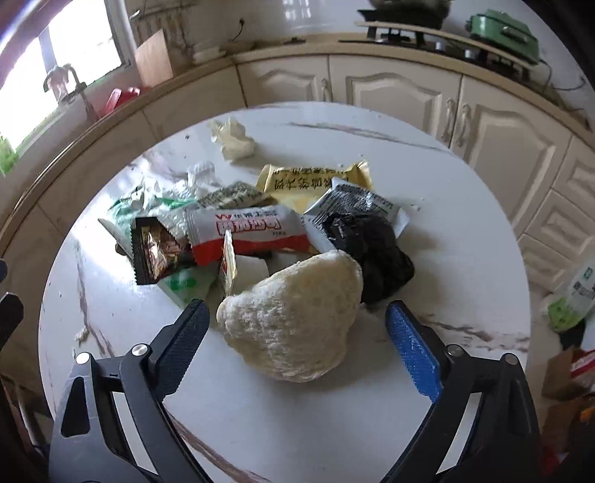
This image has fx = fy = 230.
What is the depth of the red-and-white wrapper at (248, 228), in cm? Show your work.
Actual size ≈ 7.1 cm
Edge pixels: (188, 237), (301, 222)
Size in pixels = √((301 − 188)² + (237 − 222)²) = 114 px
Depth = focal length × actual size ÷ size in pixels = 230 × 7.1 ÷ 114 = 14.3 cm
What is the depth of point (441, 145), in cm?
22.3
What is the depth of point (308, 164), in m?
0.223
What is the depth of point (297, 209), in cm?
16.8
